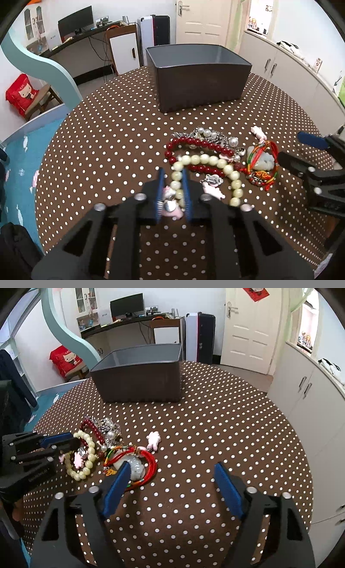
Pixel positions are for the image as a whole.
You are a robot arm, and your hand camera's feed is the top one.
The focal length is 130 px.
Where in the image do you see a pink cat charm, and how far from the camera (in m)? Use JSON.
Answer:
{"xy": [170, 195], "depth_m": 0.112}

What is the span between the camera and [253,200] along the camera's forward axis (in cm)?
11.2

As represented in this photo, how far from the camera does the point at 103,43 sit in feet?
4.394

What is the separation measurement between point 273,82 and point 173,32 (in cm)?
157.9

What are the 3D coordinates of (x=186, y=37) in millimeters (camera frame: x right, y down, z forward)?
(205, -1498, 1516)

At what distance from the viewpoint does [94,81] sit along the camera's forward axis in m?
1.596

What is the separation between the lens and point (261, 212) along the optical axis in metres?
0.103

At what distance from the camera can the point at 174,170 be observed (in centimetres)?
13.5

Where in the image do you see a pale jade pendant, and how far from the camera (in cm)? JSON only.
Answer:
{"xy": [262, 160], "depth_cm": 12.9}

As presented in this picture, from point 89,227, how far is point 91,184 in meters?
0.086

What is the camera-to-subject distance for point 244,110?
0.622 feet

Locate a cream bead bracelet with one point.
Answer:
(215,160)

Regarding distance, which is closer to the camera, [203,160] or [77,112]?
[203,160]

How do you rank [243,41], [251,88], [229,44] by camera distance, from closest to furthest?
[251,88] → [243,41] → [229,44]

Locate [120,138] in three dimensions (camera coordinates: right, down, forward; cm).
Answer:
(-6.6, -0.1, 15.8)

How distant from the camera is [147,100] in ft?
0.649

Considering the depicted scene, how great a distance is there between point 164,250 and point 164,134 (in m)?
0.129

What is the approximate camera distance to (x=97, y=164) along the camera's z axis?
0.136 metres

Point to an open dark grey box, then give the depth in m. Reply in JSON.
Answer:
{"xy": [201, 71], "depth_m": 0.140}

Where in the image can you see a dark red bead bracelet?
(201, 143)

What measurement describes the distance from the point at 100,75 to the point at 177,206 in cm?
221.2

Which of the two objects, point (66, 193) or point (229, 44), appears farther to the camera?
point (229, 44)
